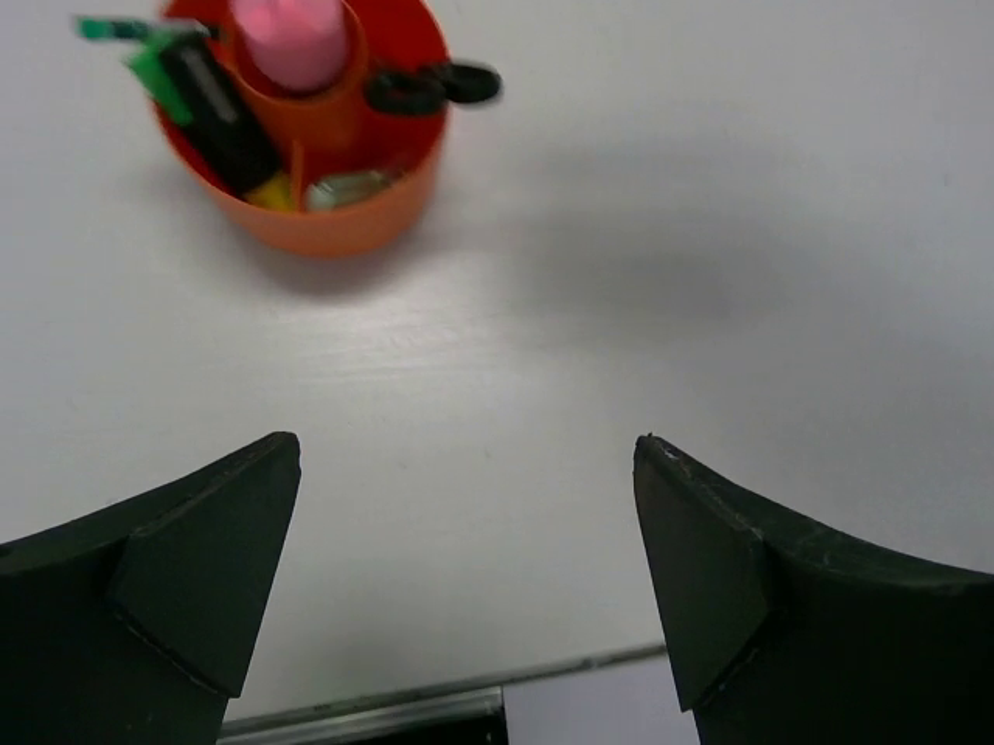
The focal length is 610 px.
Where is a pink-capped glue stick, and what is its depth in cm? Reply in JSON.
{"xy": [295, 38], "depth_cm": 24.7}
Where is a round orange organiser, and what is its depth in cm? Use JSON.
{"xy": [326, 132], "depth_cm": 29.5}
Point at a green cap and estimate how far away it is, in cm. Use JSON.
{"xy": [143, 62], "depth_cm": 27.2}
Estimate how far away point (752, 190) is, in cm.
43.2
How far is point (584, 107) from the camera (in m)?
0.42
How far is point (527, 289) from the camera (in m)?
0.40
